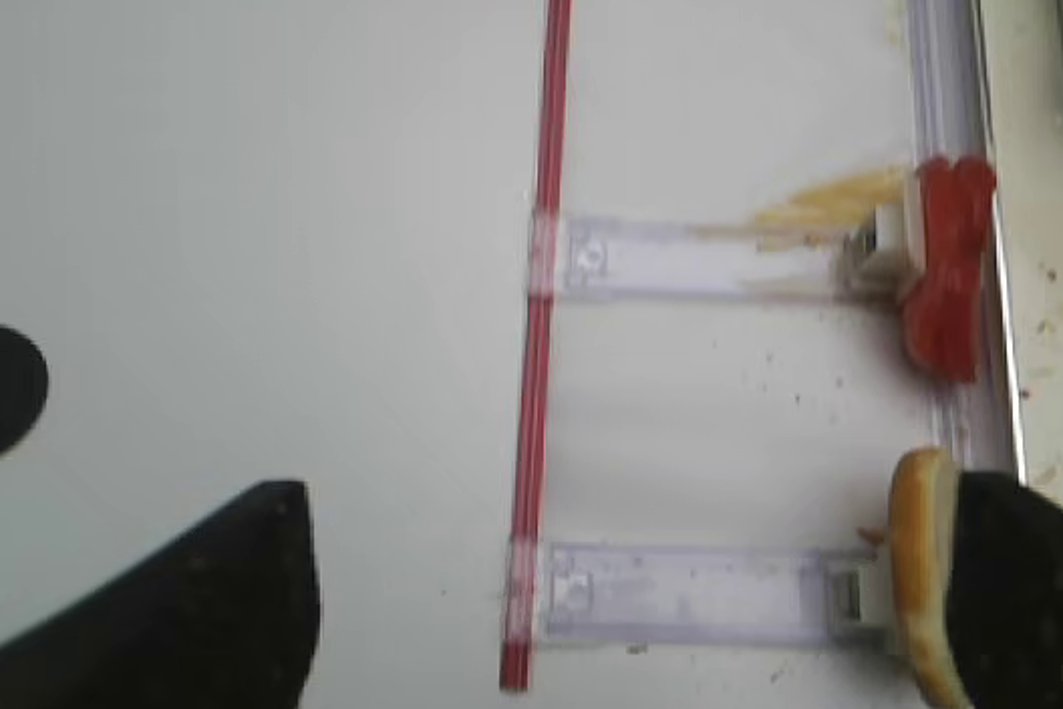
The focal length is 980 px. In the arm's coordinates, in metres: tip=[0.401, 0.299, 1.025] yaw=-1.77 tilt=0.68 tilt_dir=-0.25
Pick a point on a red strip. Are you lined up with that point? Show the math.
Red strip: pixel (530, 470)
Spot straight below the gripper: (595, 599)
Offset right in the picture ~ -0.025 m
Offset up in the picture ~ 0.048 m
Picture right, in the arm's axes = (cos(yaw), sin(yaw)) = (cos(-1.77), sin(-1.77)) = (-0.198, -0.980)
Picture up, in the arm's axes = (-sin(yaw), cos(yaw)) = (0.980, -0.198)
Move = offset right * picture right + offset up * picture up = -0.025 * (-0.198, -0.980) + 0.048 * (0.980, -0.198) = (0.052, 0.015) m
Target = tip + move = (0.401, 0.299) + (0.052, 0.015) = (0.453, 0.314) m
Length of the move = sqrt(0.052**2 + 0.015**2) = 0.054 m
Lined up (within 0.02 m)? 0.054 >= 0.02, so no
